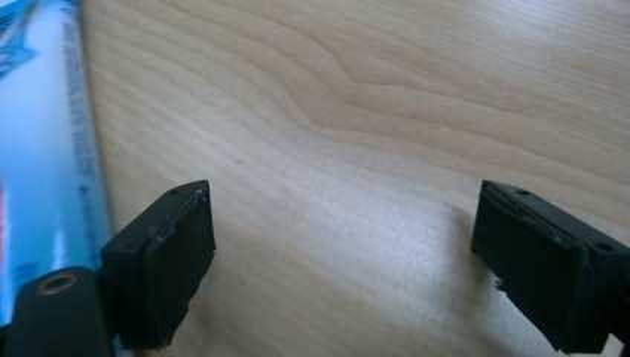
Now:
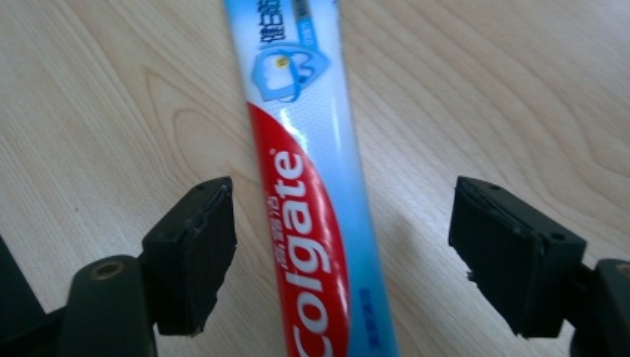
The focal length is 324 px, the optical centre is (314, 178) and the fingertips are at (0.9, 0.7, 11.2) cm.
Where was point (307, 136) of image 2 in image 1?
out of view
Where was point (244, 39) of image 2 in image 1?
out of view
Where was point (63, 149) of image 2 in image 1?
out of view
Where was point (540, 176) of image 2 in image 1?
[301, 109]
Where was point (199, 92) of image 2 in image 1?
out of view
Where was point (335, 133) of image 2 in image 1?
[28, 115]
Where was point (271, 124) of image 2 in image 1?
out of view
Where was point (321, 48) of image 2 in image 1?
[28, 44]
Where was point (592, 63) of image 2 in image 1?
[332, 1]
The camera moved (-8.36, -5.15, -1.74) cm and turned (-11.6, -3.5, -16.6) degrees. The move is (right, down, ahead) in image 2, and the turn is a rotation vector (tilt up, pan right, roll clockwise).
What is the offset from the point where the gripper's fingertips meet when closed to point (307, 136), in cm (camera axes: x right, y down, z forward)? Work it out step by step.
Same point in image 1: out of view, so can't triangulate
Estimated depth ≈ 11.9 cm
Right of the camera = (x - centre x) · depth / focal length = (307 - 314) · 11.9 / 324 = -0.3 cm
Down from the camera = (y - centre y) · depth / focal length = (136 - 178) · 11.9 / 324 = -1.5 cm
From the fingertips = (right, down, depth) - fingertips = (-0.3, -1.5, 11.9) - (0.9, 0.7, 11.2) = (-1.2, -2.2, 0.7) cm
Would the fingertips close on that exact spot? no
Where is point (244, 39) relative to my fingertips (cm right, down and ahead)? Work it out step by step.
Same point in image 1: out of view, so can't triangulate
Estimated depth ≈ 13.9 cm
Right of the camera = (x - centre x) · depth / focal length = (244 - 314) · 13.9 / 324 = -3.0 cm
Down from the camera = (y - centre y) · depth / focal length = (39 - 178) · 13.9 / 324 = -6.0 cm
From the fingertips = (right, down, depth) - fingertips = (-3.0, -6.0, 13.9) - (0.9, 0.7, 11.2) = (-3.9, -6.7, 2.7) cm
Would the fingertips close on that exact spot? no
